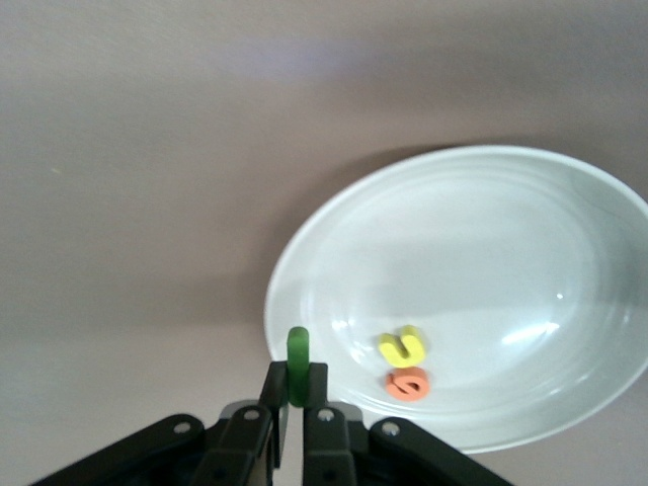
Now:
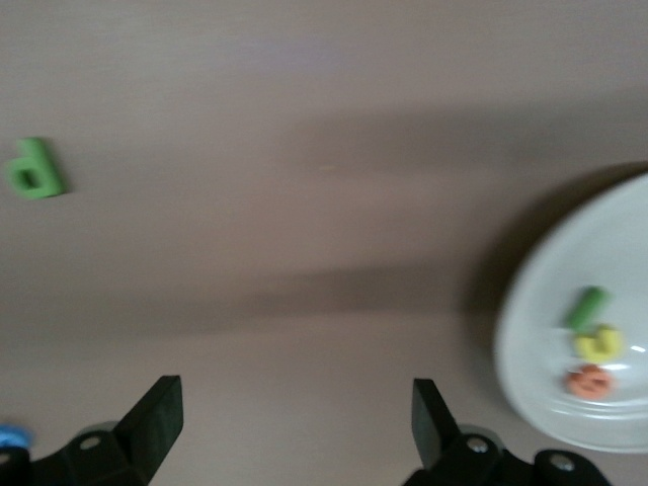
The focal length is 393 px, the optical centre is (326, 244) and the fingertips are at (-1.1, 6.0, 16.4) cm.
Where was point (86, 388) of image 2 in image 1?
out of view
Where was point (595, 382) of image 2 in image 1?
[411, 385]
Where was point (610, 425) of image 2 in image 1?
[436, 426]
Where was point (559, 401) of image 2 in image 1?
[379, 402]
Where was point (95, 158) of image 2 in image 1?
out of view
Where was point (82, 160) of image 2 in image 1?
out of view
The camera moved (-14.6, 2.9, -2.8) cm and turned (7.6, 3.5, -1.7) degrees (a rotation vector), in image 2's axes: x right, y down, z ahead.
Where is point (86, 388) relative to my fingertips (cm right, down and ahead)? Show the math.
Match in image 1: out of view, so can't triangulate
Depth ≈ 28.4 cm
Right of the camera ≈ -17.6 cm
Down from the camera ≈ 10.5 cm
Offset = (right, down, depth) - fingertips = (-17.6, 10.5, 28.4) - (-1.1, 6.0, 16.4) = (-16.5, 4.5, 12.0) cm
Would the fingertips close on that exact spot? no
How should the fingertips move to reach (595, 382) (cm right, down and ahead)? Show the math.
Match in image 1: (411, 385)
Lens distortion: small
Corrected for the turn = (411, 385) rotated by (-7.6, -3.5, 1.7) degrees = (385, 447)
Parallax in x = 385 - 595 = -210 px
Pixels from centre = 385 - 326 = 59 px
Depth = (focal length × move right - pixels from centre × move ahead) / parallax = (393 × (-14.6) - 59 × (-2.8)) / (-210) = (-5737.8 - (-165.2)) / (-210) = -5572.6 / (-210) = 26.5 cm
Right of the camera ≈ 18.4 cm
Down from the camera ≈ 9.4 cm
Offset = (right, down, depth) - fingertips = (18.4, 9.4, 26.5) - (-1.1, 6.0, 16.4) = (19.5, 3.4, 10.1) cm
Would the fingertips close on that exact spot? no
